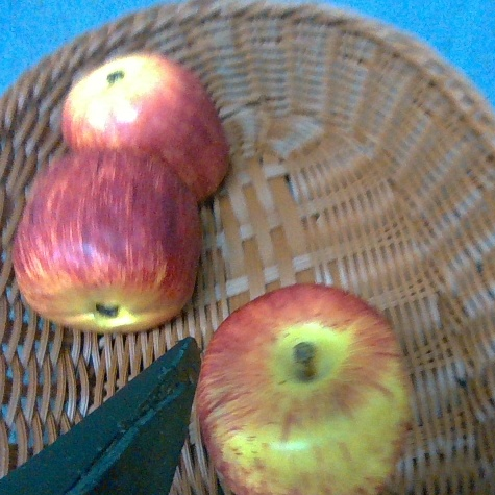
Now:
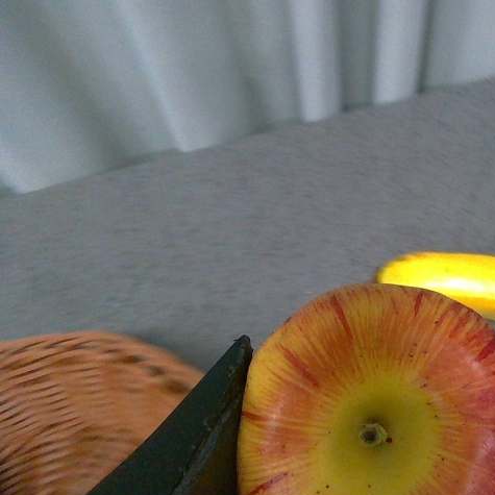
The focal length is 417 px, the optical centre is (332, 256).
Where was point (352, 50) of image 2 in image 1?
out of view
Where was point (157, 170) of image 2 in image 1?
out of view
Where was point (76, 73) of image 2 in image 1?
out of view
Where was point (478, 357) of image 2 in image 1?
moved
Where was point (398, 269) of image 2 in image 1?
out of view
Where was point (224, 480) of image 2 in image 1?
on the gripper
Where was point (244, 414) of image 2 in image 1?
on the gripper
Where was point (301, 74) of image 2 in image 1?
out of view
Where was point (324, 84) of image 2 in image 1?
out of view
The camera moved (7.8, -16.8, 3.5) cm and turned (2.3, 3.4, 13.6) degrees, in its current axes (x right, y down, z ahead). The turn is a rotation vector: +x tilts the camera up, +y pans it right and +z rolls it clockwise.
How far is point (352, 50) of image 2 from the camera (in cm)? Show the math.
Same point in image 1: out of view, so can't triangulate
Estimated depth ≈ 38.6 cm
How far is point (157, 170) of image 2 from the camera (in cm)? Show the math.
Same point in image 1: out of view, so can't triangulate
Estimated depth ≈ 36.2 cm
